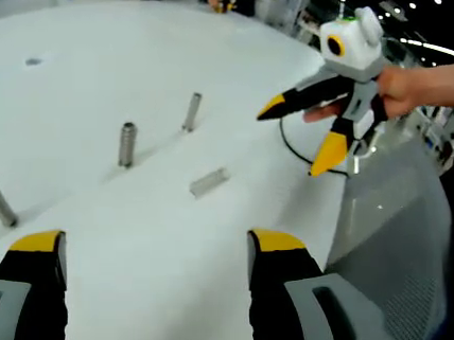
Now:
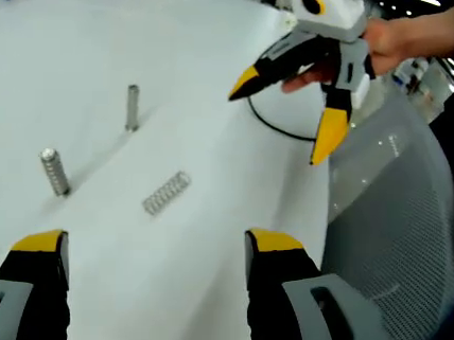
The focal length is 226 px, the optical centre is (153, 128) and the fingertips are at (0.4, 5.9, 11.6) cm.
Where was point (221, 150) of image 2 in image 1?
[253, 160]
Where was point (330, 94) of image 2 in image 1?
[336, 122]
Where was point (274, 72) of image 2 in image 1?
[298, 102]
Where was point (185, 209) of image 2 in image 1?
[221, 197]
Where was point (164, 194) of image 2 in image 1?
[207, 183]
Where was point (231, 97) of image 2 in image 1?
[260, 117]
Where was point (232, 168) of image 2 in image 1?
[260, 175]
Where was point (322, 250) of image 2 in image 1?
[327, 256]
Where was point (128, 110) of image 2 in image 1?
[188, 113]
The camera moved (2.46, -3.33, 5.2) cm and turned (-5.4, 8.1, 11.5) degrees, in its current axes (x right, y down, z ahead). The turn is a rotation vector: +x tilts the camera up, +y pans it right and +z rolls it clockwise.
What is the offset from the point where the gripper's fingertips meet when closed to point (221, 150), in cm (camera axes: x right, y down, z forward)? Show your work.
Match in image 1: (253, 160)
Lens distortion: small
Corrected for the turn = (253, 160) rotated by (5.4, -8.1, -11.5) degrees = (219, 121)
Shift in y = 121 - 150 = -29 px
Pixels from centre = 121 - 128 = -7 px
Depth = (focal length * move down - pixels from centre * move ahead) / shift = (226 * (-3.33) - (-7) * 5.2) / (-29) = (-752.58 - (-36.4)) / (-29) = -716.18 / (-29) = 24.7 cm
Right of the camera: about 7.7 cm
Down from the camera: about 2.6 cm
Offset = (right, down, depth) - fingertips = (7.7, 2.6, 24.7) - (0.4, 5.9, 11.6) = (7.3, -3.3, 13.1) cm
Would the fingertips close on that exact spot? no
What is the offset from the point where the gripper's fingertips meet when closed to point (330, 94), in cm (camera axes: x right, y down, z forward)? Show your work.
Match in image 1: (336, 122)
Lens distortion: too large to triangulate
Estimated depth: about 13.7 cm
Right of the camera: about 14.0 cm
Down from the camera: about -2.7 cm
Offset = (right, down, depth) - fingertips = (14.0, -2.7, 13.7) - (0.4, 5.9, 11.6) = (13.6, -8.6, 2.1) cm
Would the fingertips close on that exact spot? no
